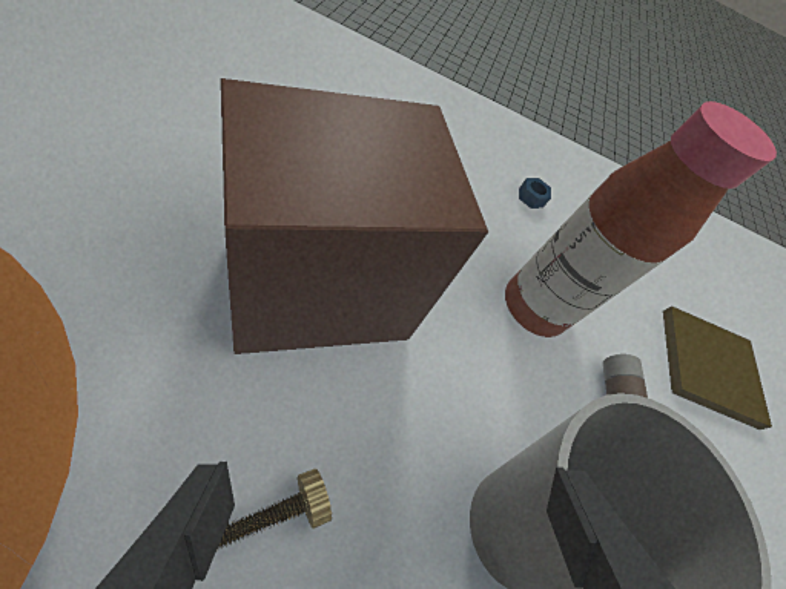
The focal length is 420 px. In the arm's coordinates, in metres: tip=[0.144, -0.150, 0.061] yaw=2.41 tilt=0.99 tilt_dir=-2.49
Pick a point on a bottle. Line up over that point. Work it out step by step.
Bottle: at (637, 220)
Where the gripper would land if lowered vertically: (339, 510)
Offset right in the image: about 0.094 m
Offset up in the image: about 0.099 m
Image right, in the arm's axes = (cos(yaw), sin(yaw)) = (cos(2.41), sin(2.41)) = (-0.744, 0.668)
Image up, in the arm's axes = (-sin(yaw), cos(yaw)) = (-0.668, -0.744)
Move = offset right * image right + offset up * image up = 0.094 * (-0.744, 0.668) + 0.099 * (-0.668, -0.744) = (-0.136, -0.011) m
Target = tip + move = (0.144, -0.150) + (-0.136, -0.011) = (0.008, -0.161) m
Distance to move = sqrt((-0.136)^2 + (-0.011)^2) = 0.136 m
Already lined up (within 0.02 m)? 0.136 >= 0.02, so no
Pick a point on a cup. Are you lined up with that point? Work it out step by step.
Cup: at (642, 486)
Where the gripper would land if lowered vertically: (339, 510)
Offset right in the image: about 0.102 m
Offset up in the image: about 0.009 m
Image right, in the arm's axes = (cos(yaw), sin(yaw)) = (cos(2.41), sin(2.41)) = (-0.744, 0.668)
Image up, in the arm's axes = (-sin(yaw), cos(yaw)) = (-0.668, -0.744)
Move = offset right * image right + offset up * image up = 0.102 * (-0.744, 0.668) + 0.009 * (-0.668, -0.744) = (-0.082, 0.061) m
Target = tip + move = (0.144, -0.150) + (-0.082, 0.061) = (0.062, -0.089) m
Distance to move = sqrt((-0.082)^2 + 0.061^2) = 0.102 m
Lined up (within 0.02 m)? 0.102 >= 0.02, so no
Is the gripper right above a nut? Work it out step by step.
Nut: at (533, 198)
Where the gripper would land if lowered vertically: (339, 510)
Offset right in the image: about 0.115 m
Offset up in the image: about 0.195 m
Image right, in the arm's axes = (cos(yaw), sin(yaw)) = (cos(2.41), sin(2.41)) = (-0.744, 0.668)
Image up, in the arm's axes = (-sin(yaw), cos(yaw)) = (-0.668, -0.744)
Move = offset right * image right + offset up * image up = 0.115 * (-0.744, 0.668) + 0.195 * (-0.668, -0.744) = (-0.216, -0.068) m
Target = tip + move = (0.144, -0.150) + (-0.216, -0.068) = (-0.072, -0.218) m
Distance to move = sqrt((-0.216)^2 + (-0.068)^2) = 0.226 m
Lined up (within 0.02 m)? 0.226 >= 0.02, so no
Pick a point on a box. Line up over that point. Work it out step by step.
Box: at (338, 215)
Where the gripper would land if lowered vertically: (339, 510)
Offset right in the image: about -0.022 m
Offset up in the image: about 0.071 m
Image right, in the arm's axes = (cos(yaw), sin(yaw)) = (cos(2.41), sin(2.41)) = (-0.744, 0.668)
Image up, in the arm's axes = (-sin(yaw), cos(yaw)) = (-0.668, -0.744)
Move = offset right * image right + offset up * image up = -0.022 * (-0.744, 0.668) + 0.071 * (-0.668, -0.744) = (-0.031, -0.068) m
Target = tip + move = (0.144, -0.150) + (-0.031, -0.068) = (0.113, -0.218) m
Distance to move = sqrt((-0.031)^2 + (-0.068)^2) = 0.075 m
Already lined up (within 0.02 m)? 0.075 >= 0.02, so no
